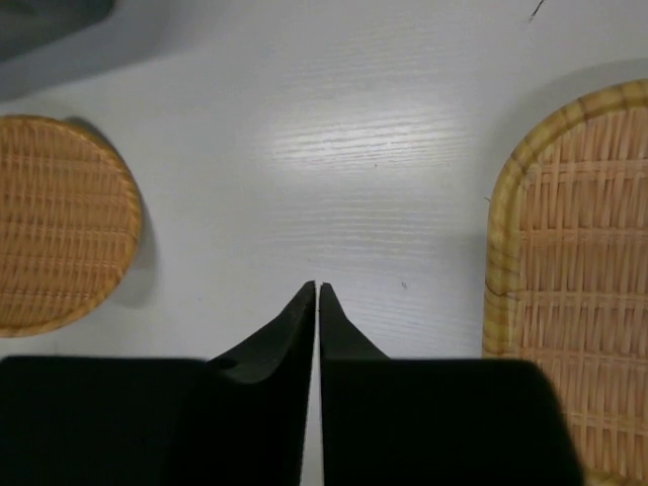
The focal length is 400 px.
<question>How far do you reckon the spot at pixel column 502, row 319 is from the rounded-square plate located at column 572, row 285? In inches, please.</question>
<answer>1.5</answer>
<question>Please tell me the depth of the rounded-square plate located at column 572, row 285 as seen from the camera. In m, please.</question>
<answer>0.195</answer>
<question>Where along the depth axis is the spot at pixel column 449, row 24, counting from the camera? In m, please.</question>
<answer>0.204</answer>
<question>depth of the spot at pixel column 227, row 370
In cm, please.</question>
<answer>6.8</answer>
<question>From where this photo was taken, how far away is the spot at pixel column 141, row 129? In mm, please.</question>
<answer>314</answer>
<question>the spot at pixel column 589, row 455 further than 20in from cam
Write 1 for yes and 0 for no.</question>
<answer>0</answer>
